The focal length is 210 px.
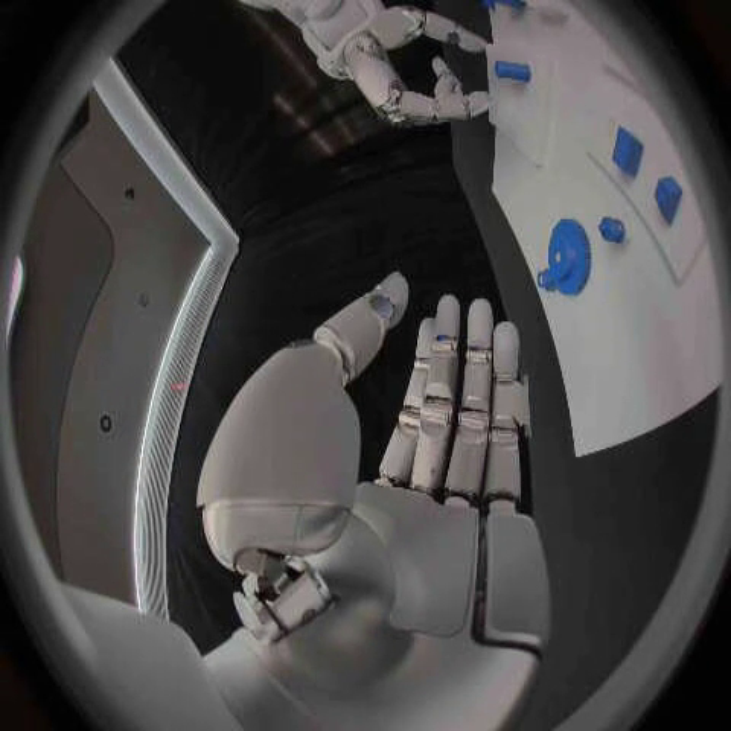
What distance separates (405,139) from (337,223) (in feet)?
1.780

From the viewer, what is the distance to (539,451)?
0.817 feet

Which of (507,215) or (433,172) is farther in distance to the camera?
(433,172)

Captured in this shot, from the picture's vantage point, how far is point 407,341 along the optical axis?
71.9 centimetres

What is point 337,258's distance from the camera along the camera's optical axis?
37.42 inches

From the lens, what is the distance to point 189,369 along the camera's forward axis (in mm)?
1148

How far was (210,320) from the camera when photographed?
1.273m

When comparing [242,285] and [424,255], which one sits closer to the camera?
[424,255]

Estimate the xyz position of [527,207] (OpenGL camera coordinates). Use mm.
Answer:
(208, 166, -191)

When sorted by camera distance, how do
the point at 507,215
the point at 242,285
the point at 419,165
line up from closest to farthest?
1. the point at 507,215
2. the point at 419,165
3. the point at 242,285

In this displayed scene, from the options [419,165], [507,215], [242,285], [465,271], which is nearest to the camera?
[507,215]

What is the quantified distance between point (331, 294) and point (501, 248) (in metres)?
0.725

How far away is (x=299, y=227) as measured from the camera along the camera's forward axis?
3.784 feet

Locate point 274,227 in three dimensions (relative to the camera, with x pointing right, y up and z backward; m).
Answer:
(-0.671, 0.805, -1.276)

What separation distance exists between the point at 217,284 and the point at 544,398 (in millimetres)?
1852

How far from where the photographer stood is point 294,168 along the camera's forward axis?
3.358 ft

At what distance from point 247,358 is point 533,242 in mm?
1181

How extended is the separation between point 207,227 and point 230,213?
205 millimetres

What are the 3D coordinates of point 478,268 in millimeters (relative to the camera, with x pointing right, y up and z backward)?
(424, 301, -691)

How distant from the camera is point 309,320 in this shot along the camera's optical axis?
2.968ft

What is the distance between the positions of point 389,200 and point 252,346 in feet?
3.142

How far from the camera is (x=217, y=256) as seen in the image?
127.5 cm

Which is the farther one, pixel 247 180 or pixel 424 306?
pixel 247 180
